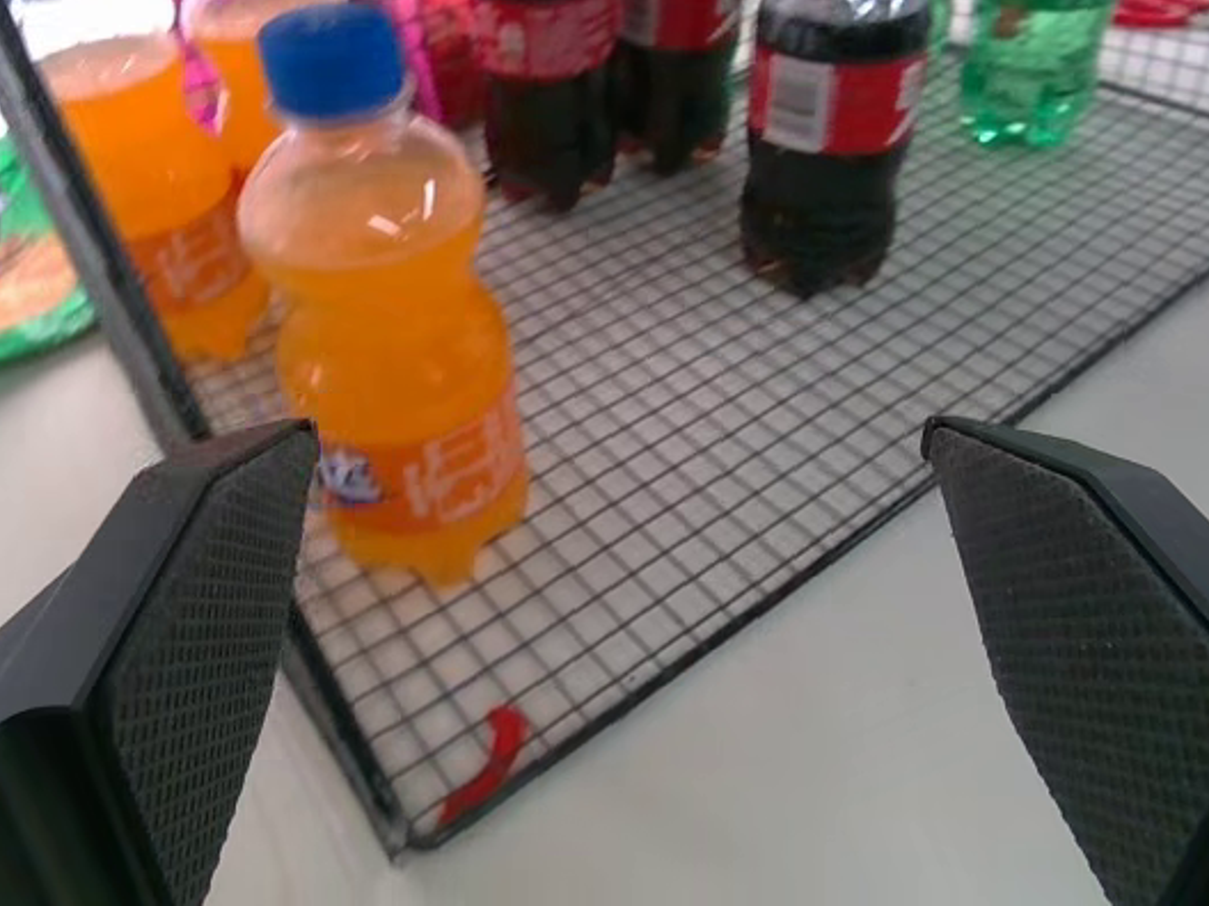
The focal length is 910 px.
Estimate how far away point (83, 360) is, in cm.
36.5
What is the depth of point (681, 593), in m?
0.261
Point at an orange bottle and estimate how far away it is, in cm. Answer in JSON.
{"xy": [390, 346], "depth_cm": 21.1}
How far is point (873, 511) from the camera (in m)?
0.277
